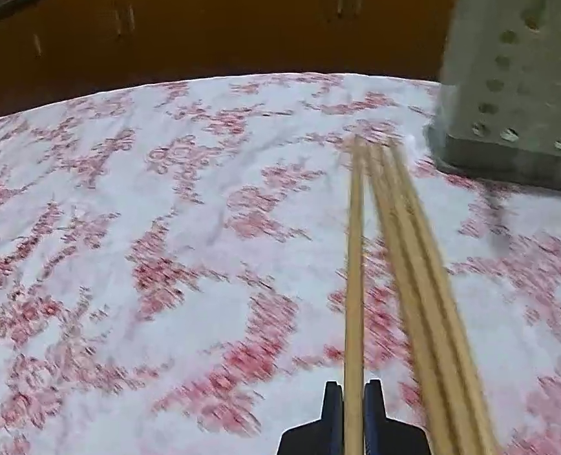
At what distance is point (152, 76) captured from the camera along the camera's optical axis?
136.7 centimetres

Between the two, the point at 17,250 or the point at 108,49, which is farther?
the point at 108,49

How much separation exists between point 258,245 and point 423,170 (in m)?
0.108

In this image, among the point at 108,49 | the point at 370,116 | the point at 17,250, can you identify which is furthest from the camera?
the point at 108,49

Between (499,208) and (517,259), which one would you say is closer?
(517,259)

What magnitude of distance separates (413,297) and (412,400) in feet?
0.147

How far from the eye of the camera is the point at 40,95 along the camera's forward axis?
1.389 m

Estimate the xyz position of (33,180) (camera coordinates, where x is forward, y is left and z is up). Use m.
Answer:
(0.243, 0.177, 0.040)

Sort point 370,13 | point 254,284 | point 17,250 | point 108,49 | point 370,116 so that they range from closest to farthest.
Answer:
1. point 254,284
2. point 17,250
3. point 370,116
4. point 370,13
5. point 108,49

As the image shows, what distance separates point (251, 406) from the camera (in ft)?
0.405

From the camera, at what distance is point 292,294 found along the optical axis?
0.158 m

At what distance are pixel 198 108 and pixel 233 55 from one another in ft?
3.765

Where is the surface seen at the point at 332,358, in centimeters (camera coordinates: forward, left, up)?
(13.5, -1.8, -4.6)

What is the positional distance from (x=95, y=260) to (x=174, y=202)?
0.170ft

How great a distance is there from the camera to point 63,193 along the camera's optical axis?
22.6 centimetres

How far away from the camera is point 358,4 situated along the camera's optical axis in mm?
1159

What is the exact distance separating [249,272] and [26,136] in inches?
10.99

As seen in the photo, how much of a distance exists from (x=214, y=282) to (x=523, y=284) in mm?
136

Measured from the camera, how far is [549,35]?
149mm

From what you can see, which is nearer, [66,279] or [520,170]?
[66,279]

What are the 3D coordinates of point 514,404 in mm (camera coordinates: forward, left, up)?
(113, -82, -61)

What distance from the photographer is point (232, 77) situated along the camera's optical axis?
0.336m

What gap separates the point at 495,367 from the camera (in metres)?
0.125
